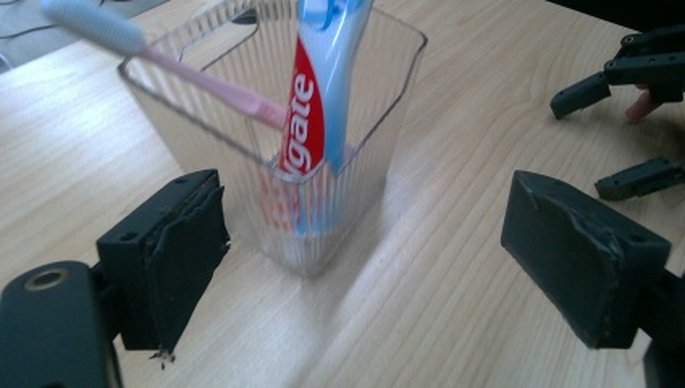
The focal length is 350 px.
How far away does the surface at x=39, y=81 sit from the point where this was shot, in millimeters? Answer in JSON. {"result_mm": 305}
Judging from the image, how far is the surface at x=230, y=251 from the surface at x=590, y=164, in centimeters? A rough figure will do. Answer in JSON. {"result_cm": 27}
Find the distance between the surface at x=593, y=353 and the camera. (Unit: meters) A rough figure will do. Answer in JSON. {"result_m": 0.19}
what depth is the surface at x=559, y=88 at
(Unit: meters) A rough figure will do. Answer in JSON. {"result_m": 0.32}
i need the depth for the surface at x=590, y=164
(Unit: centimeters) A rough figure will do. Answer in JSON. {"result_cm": 27}
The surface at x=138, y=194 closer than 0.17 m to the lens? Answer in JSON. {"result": false}
